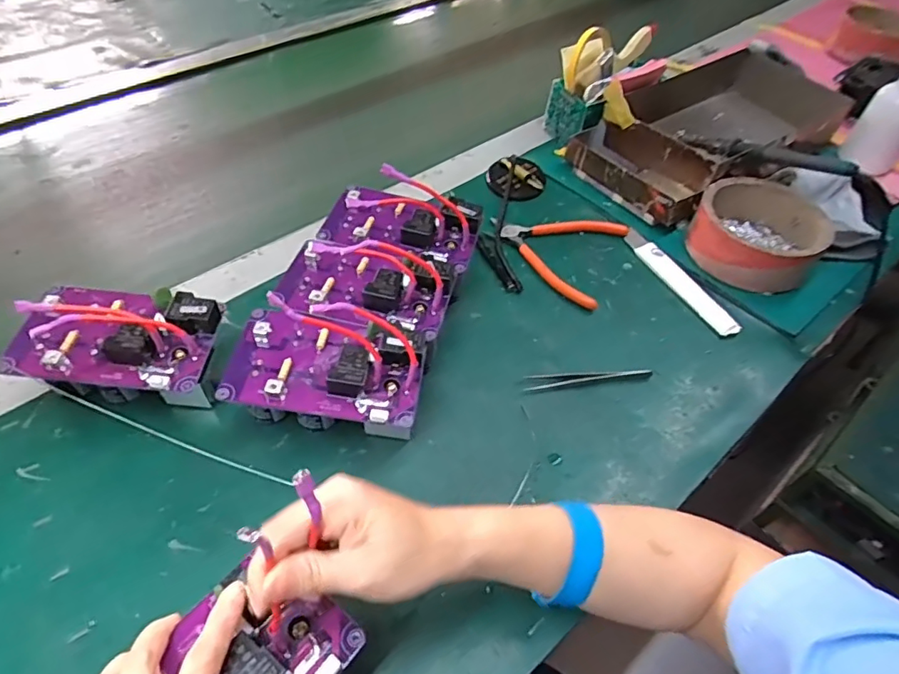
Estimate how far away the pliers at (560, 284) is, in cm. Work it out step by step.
Edge pixels: (500, 232), (630, 232)
True size across the view ≈ 13.6 cm
Apparent size = 630 - 500 = 130 px
Focal length ≈ 540 px
Depth = focal length × true size / apparent size = 540 × 13.6 / 130 = 56.5 cm
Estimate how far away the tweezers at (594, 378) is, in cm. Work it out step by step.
Edge pixels: (524, 388), (652, 374)
True size across the view ≈ 11.1 cm
Apparent size = √((652 - 524)² + (388 - 374)²) = 129 px
Depth = focal length × true size / apparent size = 540 × 11.1 / 129 = 46.5 cm
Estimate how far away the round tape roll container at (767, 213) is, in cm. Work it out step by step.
Edge pixels: (701, 197), (821, 256)
True size across the view ≈ 14.1 cm
Apparent size = √((821 - 701)² + (256 - 197)²) = 134 px
Depth = focal length × true size / apparent size = 540 × 14.1 / 134 = 56.8 cm
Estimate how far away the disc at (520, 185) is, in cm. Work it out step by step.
Edge pixels: (485, 178), (546, 179)
True size across the view ≈ 7.1 cm
Apparent size = √((546 - 485)² + (179 - 178)²) = 61 px
Depth = focal length × true size / apparent size = 540 × 7.1 / 61 = 62.9 cm
